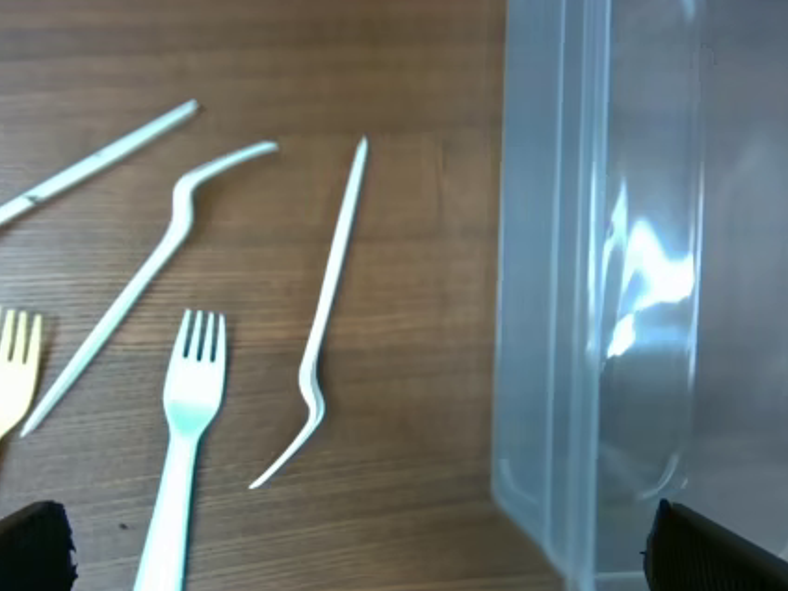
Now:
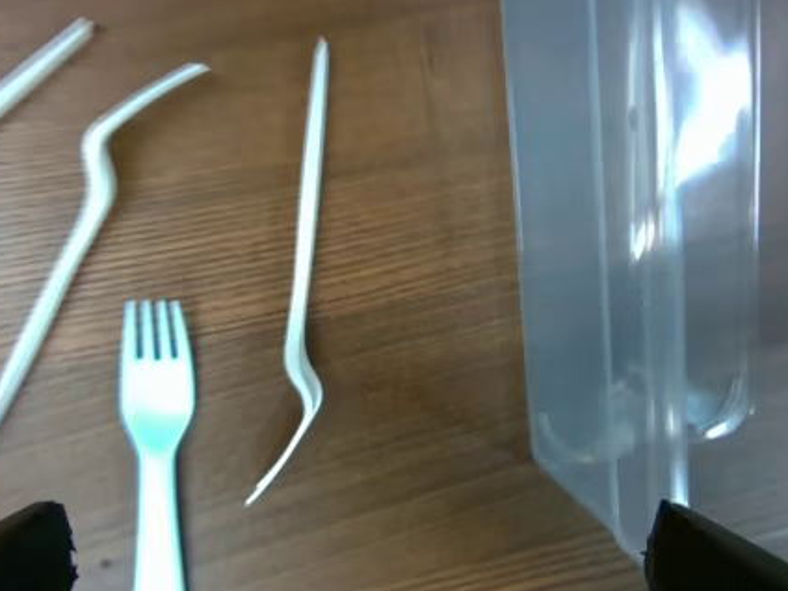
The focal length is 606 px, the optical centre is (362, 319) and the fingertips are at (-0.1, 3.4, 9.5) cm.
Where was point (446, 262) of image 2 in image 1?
[438, 321]
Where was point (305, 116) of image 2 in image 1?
[343, 192]
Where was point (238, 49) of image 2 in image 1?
[301, 137]
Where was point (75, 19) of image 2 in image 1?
[188, 100]
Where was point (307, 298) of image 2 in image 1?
[323, 331]
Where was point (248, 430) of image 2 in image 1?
[259, 430]
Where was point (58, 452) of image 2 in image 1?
[105, 424]
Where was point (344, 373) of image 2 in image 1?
[345, 396]
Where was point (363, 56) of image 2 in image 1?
[393, 154]
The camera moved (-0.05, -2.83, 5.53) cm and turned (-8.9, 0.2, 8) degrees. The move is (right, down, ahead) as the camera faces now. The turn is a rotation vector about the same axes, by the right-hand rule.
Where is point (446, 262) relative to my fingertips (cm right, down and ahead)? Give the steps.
Match in image 1: (438, 321)
Lens distortion: small
Without the rotation = (438, 321) rotated by (8.9, -0.2, -8) degrees = (430, 216)
Shift in y = 216 - 262 = -46 px
Pixels from centre = 216 - 319 = -103 px
Depth = (focal length * move down - pixels from centre * move ahead) / shift = (606 * (-2.83) - (-103) * 5.53) / (-46) = (-1714.98 - (-569.59)) / (-46) = -1145.39 / (-46) = 24.9 cm
Right of the camera = (x - centre x) * depth / focal length = (446 - 362) * 24.9 / 606 = 3.5 cm
Down from the camera = (y - centre y) * depth / focal length = (262 - 319) * 24.9 / 606 = -2.3 cm
From the fingertips = (right, down, depth) - fingertips = (3.5, -2.3, 24.9) - (-0.1, 3.4, 9.5) = (3.6, -5.7, 15.4) cm
Would closing now pinch that exact spot? no
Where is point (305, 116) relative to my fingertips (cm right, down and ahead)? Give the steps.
Match in image 1: (343, 192)
Lens distortion: small
Without the rotation = (343, 192) rotated by (8.9, -0.2, -8) degrees = (315, 94)
Shift in y = 94 - 116 = -22 px
Pixels from centre = 94 - 319 = -225 px
Depth = (focal length * move down - pixels from centre * move ahead) / shift = (606 * (-2.83) - (-225) * 5.53) / (-22) = (-1714.98 - (-1244.25)) / (-22) = -470.73 / (-22) = 21.4 cm
Right of the camera = (x - centre x) * depth / focal length = (305 - 362) * 21.4 / 606 = -2.0 cm
Down from the camera = (y - centre y) * depth / focal length = (116 - 319) * 21.4 / 606 = -7.2 cm
From the fingertips = (right, down, depth) - fingertips = (-2.0, -7.2, 21.4) - (-0.1, 3.4, 9.5) = (-1.9, -10.6, 11.9) cm
Would closing now pinch that exact spot? no
